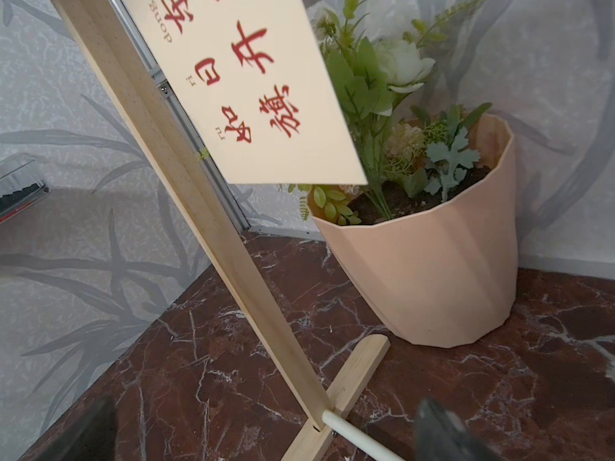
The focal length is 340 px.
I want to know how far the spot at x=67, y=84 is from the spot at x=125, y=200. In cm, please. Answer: 23.5
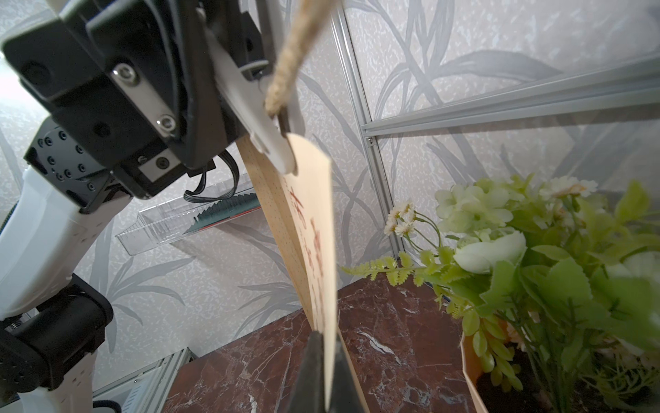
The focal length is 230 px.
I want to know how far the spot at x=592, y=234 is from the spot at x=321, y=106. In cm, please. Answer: 59.4
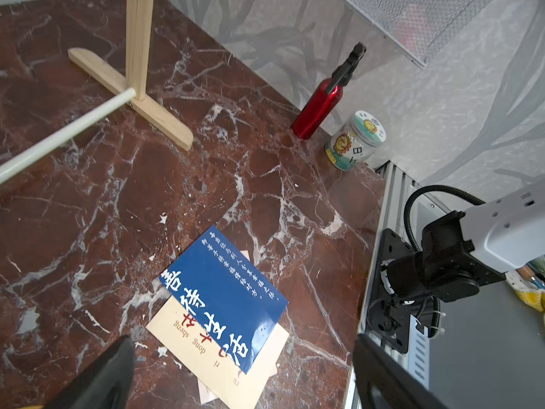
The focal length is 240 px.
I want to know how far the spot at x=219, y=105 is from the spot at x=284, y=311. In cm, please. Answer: 35.6
